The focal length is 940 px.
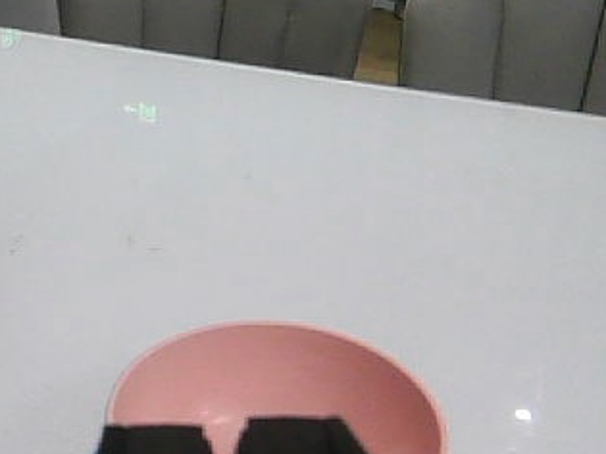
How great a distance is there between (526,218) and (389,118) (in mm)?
201

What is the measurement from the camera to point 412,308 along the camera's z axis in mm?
570

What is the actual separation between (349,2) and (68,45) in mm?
453

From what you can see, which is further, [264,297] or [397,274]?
[397,274]

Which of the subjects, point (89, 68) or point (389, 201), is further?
point (89, 68)

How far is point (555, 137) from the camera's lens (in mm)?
841

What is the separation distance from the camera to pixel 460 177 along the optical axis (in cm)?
75.0

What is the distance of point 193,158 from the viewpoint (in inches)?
29.30

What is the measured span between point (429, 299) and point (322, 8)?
829mm

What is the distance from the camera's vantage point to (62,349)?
1.639 feet

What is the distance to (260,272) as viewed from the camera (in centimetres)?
59.3

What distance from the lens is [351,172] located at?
745mm

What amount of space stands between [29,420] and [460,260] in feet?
1.00

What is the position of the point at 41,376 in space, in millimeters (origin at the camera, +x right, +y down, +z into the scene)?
(-135, 77, 478)

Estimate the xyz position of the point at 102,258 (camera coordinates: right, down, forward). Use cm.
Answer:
(-12.6, 2.0, 58.9)

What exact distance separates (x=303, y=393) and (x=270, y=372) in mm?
18

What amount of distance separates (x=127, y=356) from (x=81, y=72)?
1.580 feet

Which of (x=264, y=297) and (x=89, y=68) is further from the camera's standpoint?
(x=89, y=68)

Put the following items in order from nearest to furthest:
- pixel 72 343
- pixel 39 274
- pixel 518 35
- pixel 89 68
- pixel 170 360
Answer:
pixel 170 360 < pixel 72 343 < pixel 39 274 < pixel 89 68 < pixel 518 35

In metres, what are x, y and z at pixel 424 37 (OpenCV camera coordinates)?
(0.155, -0.245, 1.256)

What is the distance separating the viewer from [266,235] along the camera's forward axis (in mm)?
639

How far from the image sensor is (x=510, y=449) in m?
0.46

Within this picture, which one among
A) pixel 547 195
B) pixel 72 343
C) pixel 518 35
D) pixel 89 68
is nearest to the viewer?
pixel 72 343
